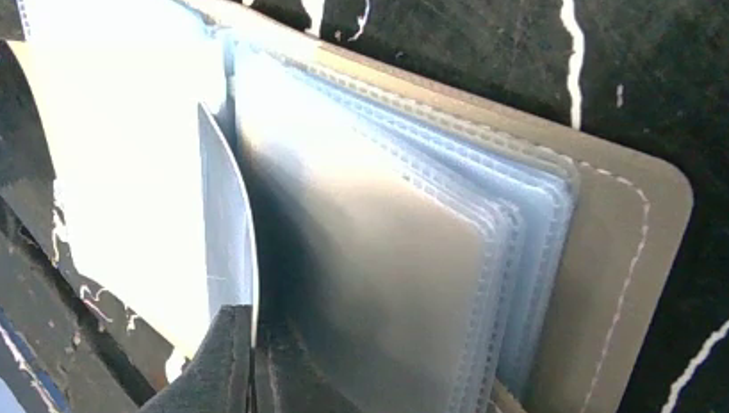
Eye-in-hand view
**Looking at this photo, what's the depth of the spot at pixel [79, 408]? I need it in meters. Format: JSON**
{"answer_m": 0.314}

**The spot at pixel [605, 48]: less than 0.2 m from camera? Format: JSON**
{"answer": true}

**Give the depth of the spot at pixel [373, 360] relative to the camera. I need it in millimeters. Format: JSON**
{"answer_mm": 131}

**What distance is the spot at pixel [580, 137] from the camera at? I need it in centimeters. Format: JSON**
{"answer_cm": 10.3}

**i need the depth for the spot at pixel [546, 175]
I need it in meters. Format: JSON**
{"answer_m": 0.106}

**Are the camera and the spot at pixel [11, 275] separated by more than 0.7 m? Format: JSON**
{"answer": false}

